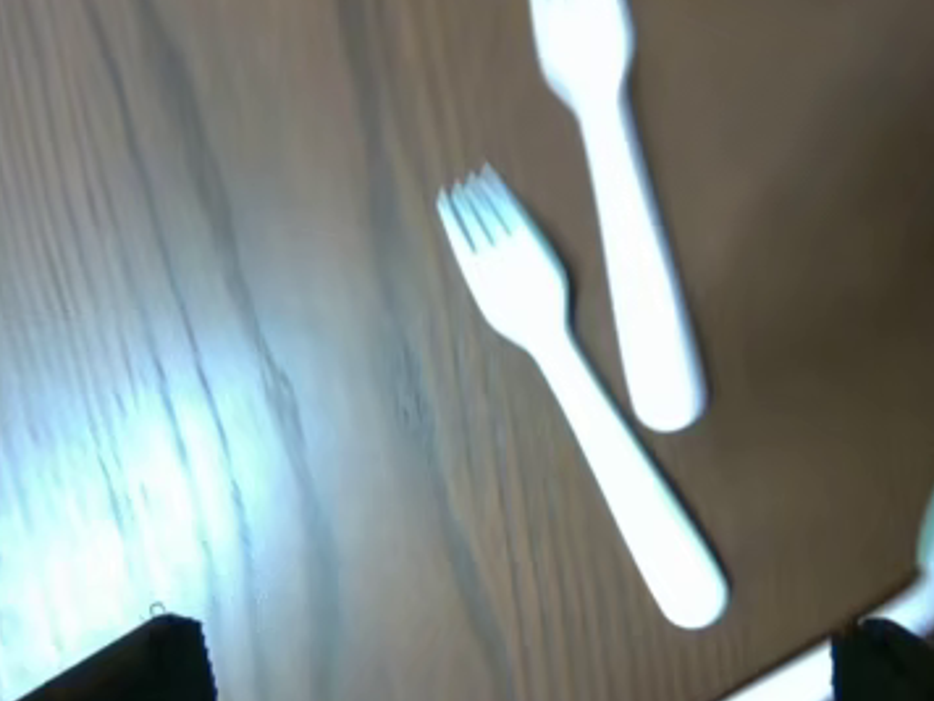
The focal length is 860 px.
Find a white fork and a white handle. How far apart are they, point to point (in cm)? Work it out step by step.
White fork: pixel (502, 253), depth ≈ 27.1 cm
White handle: pixel (654, 523), depth ≈ 27.7 cm
Gap across the image ≈ 10.0 cm
Depth gap = 27.7 − 27.1 = 0.6 cm
Distance = √(gap across the image² + depth gap²) = √(10.0² + 0.6²) = 10.0 cm
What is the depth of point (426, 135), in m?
0.269
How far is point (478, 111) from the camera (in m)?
0.269
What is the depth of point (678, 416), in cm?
27.4
